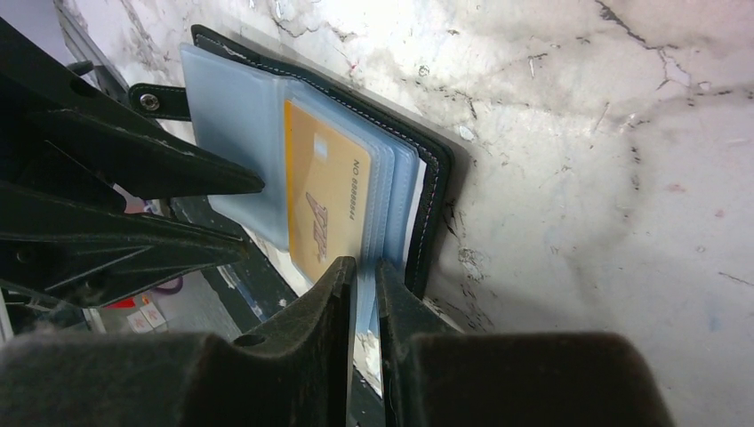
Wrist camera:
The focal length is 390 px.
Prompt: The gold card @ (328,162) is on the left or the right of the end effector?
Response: left

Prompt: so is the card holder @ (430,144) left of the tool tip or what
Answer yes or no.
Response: no

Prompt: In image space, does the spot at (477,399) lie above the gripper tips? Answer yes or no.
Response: no

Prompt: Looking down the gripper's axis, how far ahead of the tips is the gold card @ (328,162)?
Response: approx. 28 mm

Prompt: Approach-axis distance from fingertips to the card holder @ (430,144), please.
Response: approx. 9 mm

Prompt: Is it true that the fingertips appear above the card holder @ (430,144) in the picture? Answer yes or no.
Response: no

